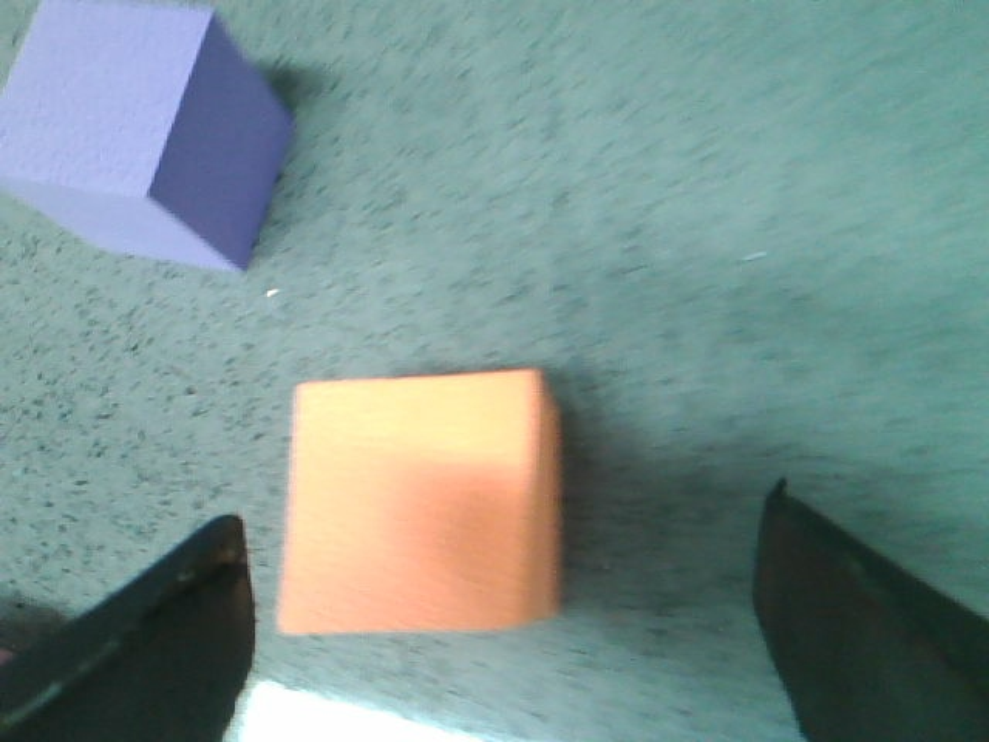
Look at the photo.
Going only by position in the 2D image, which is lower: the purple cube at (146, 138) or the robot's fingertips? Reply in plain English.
In the 2D image, the robot's fingertips appear lower than the purple cube at (146, 138).
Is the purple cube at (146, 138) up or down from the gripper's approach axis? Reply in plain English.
To aim directly at the purple cube at (146, 138), the end effector must shift, in its own frame, up.
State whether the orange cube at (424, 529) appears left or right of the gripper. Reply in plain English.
With the gripper as reference, the orange cube at (424, 529) sits to the left.
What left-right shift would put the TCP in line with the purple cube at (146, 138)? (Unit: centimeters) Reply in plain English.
The side offset from the fingertips to the purple cube at (146, 138) works out to 10.2 cm left.
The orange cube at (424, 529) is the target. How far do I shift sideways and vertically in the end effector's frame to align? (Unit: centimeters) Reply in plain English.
Aligning the claw with the orange cube at (424, 529) in the gripper frame takes 1.9 cm left and 3.0 cm down.
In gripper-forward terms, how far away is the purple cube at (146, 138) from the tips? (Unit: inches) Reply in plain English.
In the pointing direction, the distance still to close between the jaws and the purple cube at (146, 138) is 5.0 in.
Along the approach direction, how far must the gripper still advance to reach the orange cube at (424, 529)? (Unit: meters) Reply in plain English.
Along where the gripper points, the separation between its tips and the orange cube at (424, 529) is 0.054 m.
